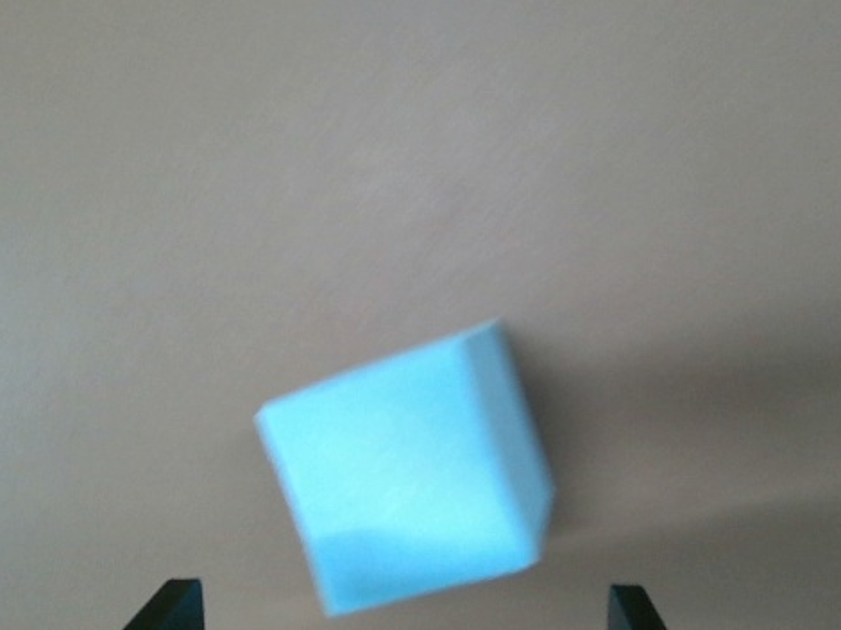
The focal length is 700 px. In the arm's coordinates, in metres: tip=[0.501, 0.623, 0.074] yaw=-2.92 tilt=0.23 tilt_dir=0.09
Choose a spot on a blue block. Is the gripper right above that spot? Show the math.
Blue block: at (407, 459)
Spot straight below the gripper: (422, 581)
Error right in the picture ≈ -0.003 m
Error up in the picture ≈ 0.030 m
Picture right, in the arm's axes = (cos(yaw), sin(yaw)) = (cos(-2.92), sin(-2.92)) = (-0.976, -0.220)
Picture up, in the arm's axes = (-sin(yaw), cos(yaw)) = (0.220, -0.976)
Move = error right · picture right + error up · picture up = -0.003 · (-0.976, -0.220) + 0.030 · (0.220, -0.976) = (0.010, -0.029) m
Target = tip + move = (0.501, 0.623) + (0.010, -0.029) = (0.511, 0.594) m
Distance to move = √(0.010² + (-0.029)²) = 0.031 m
Lined up (within 0.02 m)? 0.031 ≥ 0.02, so no
